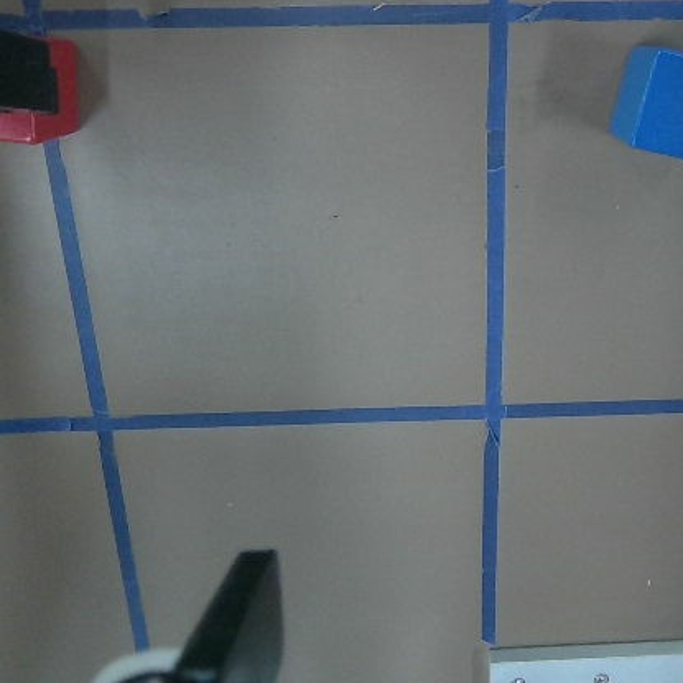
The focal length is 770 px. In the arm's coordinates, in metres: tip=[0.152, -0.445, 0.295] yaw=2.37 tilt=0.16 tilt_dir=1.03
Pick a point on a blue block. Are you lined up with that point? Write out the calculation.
Blue block: at (680, 99)
Spot straight below the gripper: (452, 252)
Offset right in the picture ≈ 0.113 m
Offset up in the picture ≈ 0.088 m
Picture right, in the arm's axes = (cos(yaw), sin(yaw)) = (cos(2.37), sin(2.37)) = (-0.717, 0.697)
Picture up, in the arm's axes = (-sin(yaw), cos(yaw)) = (-0.697, -0.717)
Move = offset right · picture right + offset up · picture up = 0.113 · (-0.717, 0.697) + 0.088 · (-0.697, -0.717) = (-0.142, 0.016) m
Target = tip + move = (0.152, -0.445) + (-0.142, 0.016) = (0.010, -0.429) m
Length of the move = √((-0.142)² + 0.016²) = 0.143 m
Lined up (within 0.02 m)? 0.143 ≥ 0.02, so no
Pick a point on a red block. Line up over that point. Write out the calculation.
Red block: at (10, 127)
Spot straight below the gripper: (452, 252)
Offset right in the picture ≈ -0.215 m
Offset up in the picture ≈ 0.081 m
Picture right, in the arm's axes = (cos(yaw), sin(yaw)) = (cos(2.37), sin(2.37)) = (-0.717, 0.697)
Picture up, in the arm's axes = (-sin(yaw), cos(yaw)) = (-0.697, -0.717)
Move = offset right · picture right + offset up · picture up = -0.215 · (-0.717, 0.697) + 0.081 · (-0.697, -0.717) = (0.098, -0.208) m
Target = tip + move = (0.152, -0.445) + (0.098, -0.208) = (0.250, -0.653) m
Length of the move = √(0.098² + (-0.208)²) = 0.230 m
Lined up before moving (within 0.02 m)? 0.230 ≥ 0.02, so no
